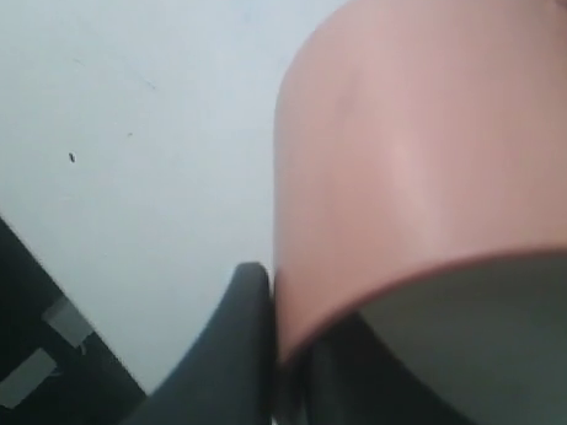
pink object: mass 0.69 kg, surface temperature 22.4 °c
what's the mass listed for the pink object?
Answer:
0.69 kg
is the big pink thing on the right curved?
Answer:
yes, the pink thing is curved.
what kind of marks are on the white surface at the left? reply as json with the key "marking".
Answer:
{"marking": "small dark specks"}
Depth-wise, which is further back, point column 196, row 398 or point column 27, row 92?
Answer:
point column 27, row 92
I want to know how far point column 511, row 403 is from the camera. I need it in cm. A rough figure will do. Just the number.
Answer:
13
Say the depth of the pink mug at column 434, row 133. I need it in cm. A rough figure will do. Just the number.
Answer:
9
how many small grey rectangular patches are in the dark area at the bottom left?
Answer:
there are two grey patches there.
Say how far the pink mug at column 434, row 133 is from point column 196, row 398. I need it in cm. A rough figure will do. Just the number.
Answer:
5
